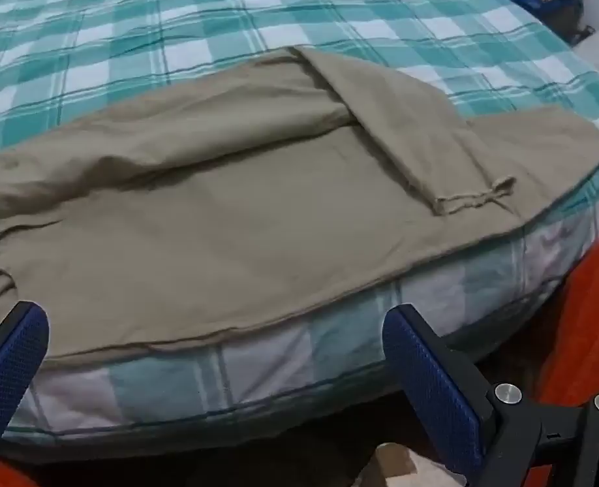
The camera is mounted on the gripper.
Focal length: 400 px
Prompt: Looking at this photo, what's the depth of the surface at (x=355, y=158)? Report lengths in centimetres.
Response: 47.6 centimeters.

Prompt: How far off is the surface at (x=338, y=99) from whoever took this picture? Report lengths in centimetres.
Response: About 52.7 centimeters from the camera.

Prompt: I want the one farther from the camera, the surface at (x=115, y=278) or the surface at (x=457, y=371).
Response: That's the surface at (x=115, y=278).

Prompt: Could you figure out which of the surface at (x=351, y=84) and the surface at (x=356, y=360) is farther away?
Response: Farther: the surface at (x=351, y=84)

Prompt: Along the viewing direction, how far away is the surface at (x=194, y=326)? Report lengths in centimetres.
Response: About 32.5 centimeters from the camera.

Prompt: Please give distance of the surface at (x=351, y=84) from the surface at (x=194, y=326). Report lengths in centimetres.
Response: Best guess: 38.0 centimeters.

